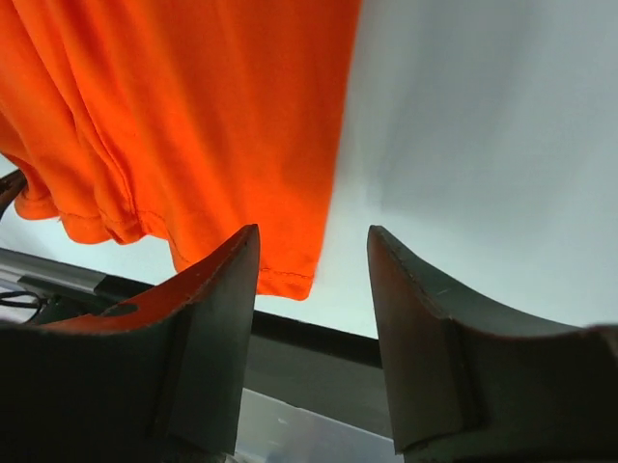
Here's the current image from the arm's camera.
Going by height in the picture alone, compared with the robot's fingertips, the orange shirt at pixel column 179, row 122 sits higher.
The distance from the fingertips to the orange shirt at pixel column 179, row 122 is 92 millimetres.
